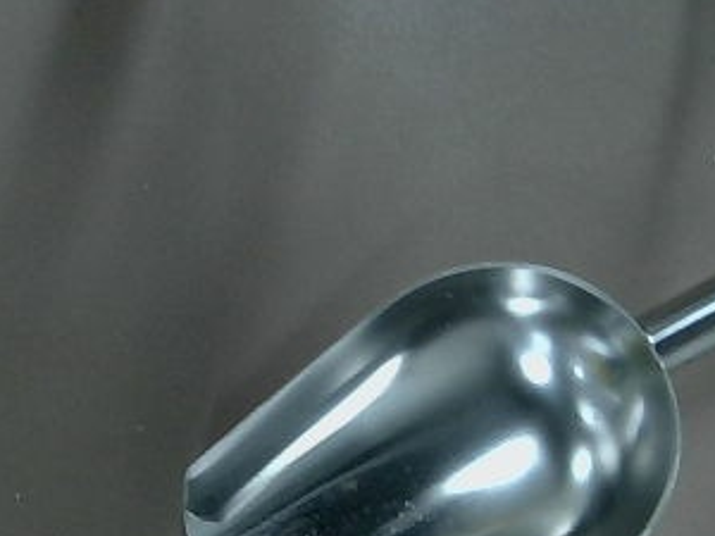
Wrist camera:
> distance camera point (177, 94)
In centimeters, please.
around 35.7 centimeters
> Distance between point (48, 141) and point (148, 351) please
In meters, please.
around 0.075 meters
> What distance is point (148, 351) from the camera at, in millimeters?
around 343 millimeters
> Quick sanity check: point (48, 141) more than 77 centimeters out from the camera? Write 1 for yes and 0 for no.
0
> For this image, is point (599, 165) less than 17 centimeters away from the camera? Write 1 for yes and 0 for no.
0
